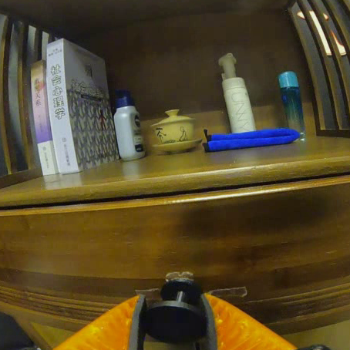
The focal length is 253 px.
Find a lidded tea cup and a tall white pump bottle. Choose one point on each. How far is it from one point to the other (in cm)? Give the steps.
Lidded tea cup: pixel (173, 129), depth ~ 40.2 cm
Tall white pump bottle: pixel (237, 96), depth ~ 40.8 cm
Gap in the image plane ~ 13.8 cm
Depth gap = 40.8 - 40.2 = 0.6 cm
Distance = sqrt(gap in the image plane**2 + depth gap**2) = sqrt(13.8**2 + 0.6**2) = 13.8 cm
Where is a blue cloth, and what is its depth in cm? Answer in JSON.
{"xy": [250, 139], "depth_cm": 34.5}
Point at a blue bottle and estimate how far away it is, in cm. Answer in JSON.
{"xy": [291, 100], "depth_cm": 38.4}
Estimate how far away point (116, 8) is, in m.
0.380
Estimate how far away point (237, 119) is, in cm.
41.9
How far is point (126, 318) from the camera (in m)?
0.116
